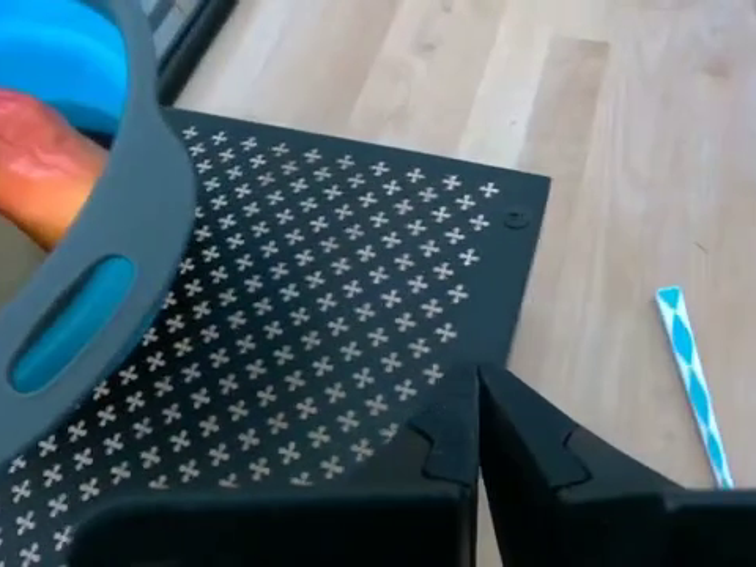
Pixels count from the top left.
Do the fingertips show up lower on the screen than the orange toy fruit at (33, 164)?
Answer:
yes
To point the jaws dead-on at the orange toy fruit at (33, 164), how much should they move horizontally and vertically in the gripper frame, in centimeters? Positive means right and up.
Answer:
[-13.7, 3.7]
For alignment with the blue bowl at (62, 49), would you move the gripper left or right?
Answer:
left
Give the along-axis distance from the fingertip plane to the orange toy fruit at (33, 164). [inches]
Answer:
2.8
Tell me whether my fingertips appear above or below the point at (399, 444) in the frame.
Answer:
above
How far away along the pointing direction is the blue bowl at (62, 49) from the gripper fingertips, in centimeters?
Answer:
11.7
